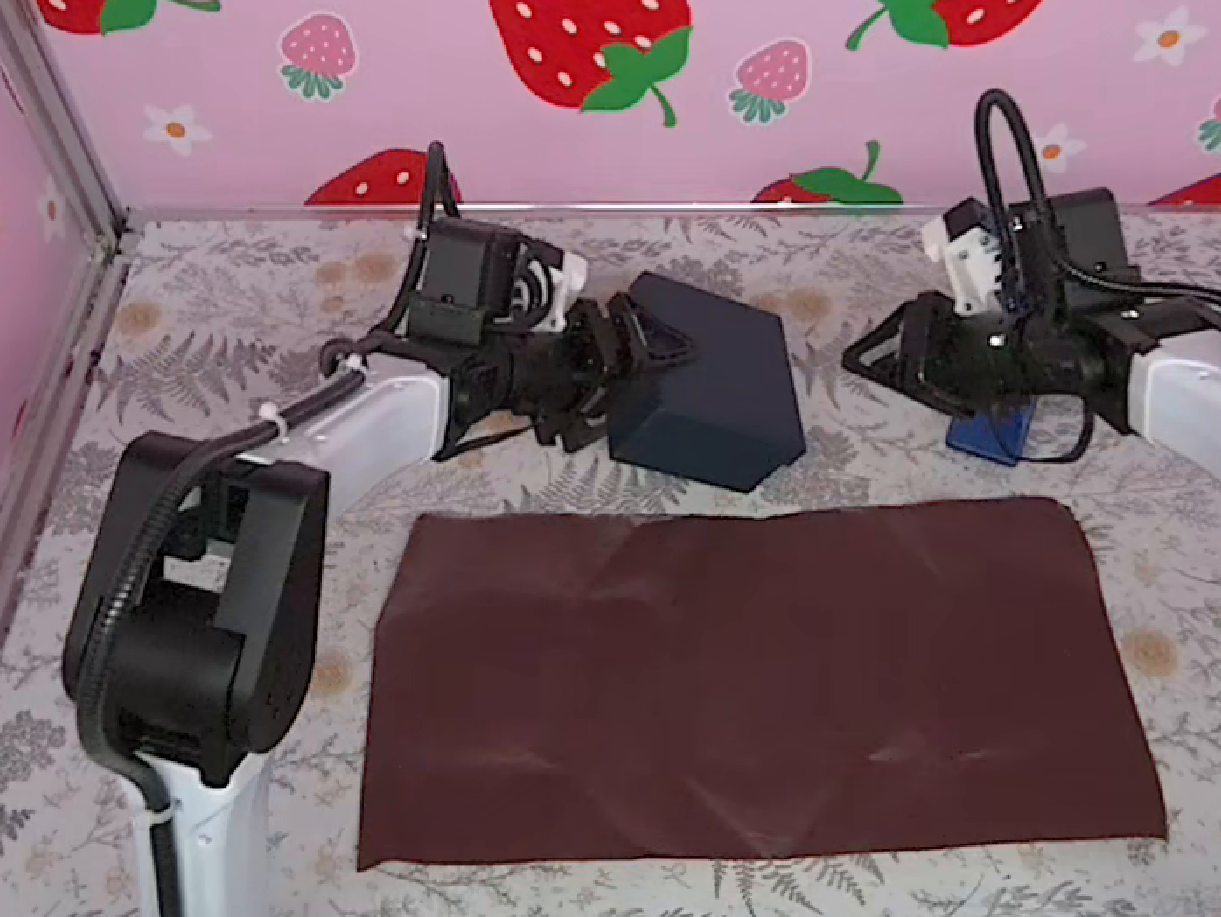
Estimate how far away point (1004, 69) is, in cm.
114.3
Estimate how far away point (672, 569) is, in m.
1.01
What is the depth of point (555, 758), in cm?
89.8
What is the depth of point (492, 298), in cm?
84.0
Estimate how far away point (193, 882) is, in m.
0.59
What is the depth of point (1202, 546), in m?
1.01
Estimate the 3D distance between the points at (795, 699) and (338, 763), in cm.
32.9
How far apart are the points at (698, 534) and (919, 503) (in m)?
0.18
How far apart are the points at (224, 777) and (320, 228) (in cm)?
74.9
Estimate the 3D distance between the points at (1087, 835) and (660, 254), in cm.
61.4
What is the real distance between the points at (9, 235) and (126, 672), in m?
0.70
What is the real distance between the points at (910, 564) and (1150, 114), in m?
0.50
